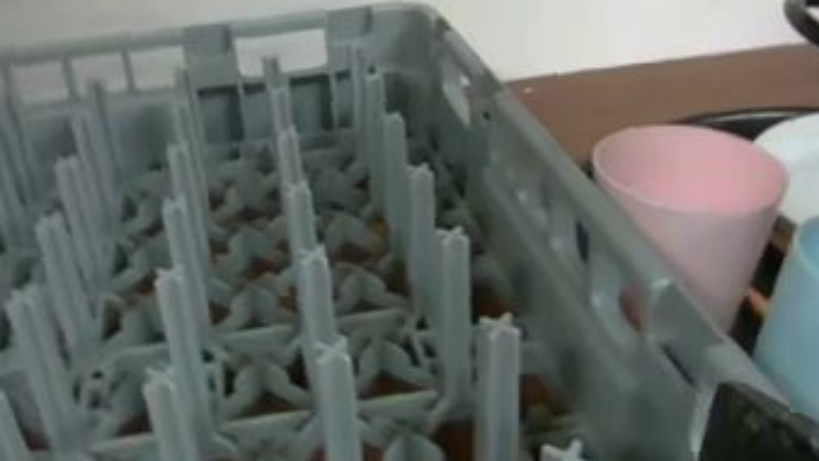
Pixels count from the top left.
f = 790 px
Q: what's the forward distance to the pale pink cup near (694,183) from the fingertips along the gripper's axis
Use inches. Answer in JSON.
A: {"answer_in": 9.8}
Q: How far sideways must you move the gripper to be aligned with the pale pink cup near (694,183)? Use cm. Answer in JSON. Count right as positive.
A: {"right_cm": 17.0}
